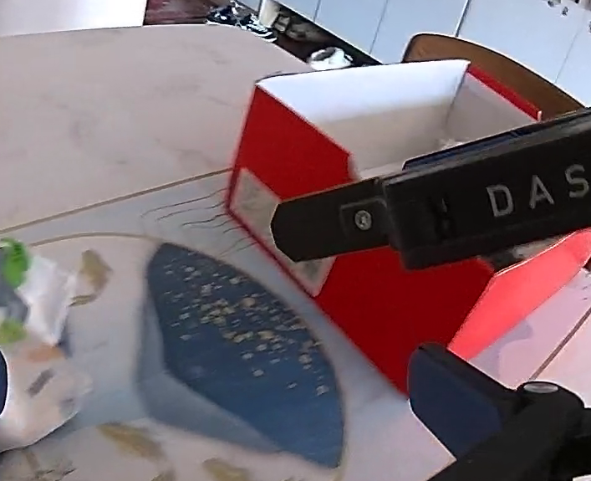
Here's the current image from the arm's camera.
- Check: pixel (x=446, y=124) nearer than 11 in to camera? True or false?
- false
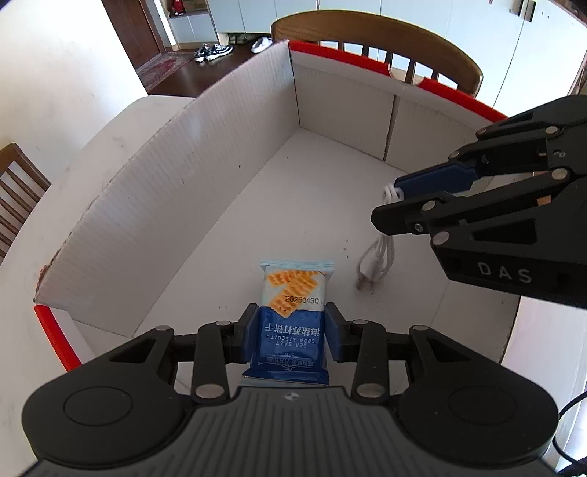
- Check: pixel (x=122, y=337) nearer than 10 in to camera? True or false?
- true
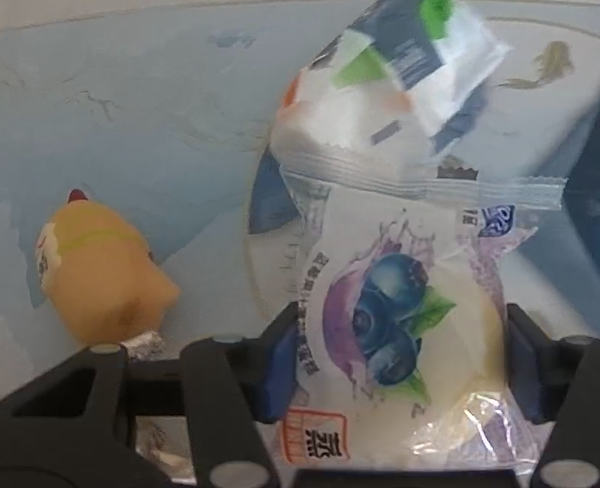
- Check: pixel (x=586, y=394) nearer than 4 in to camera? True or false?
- true
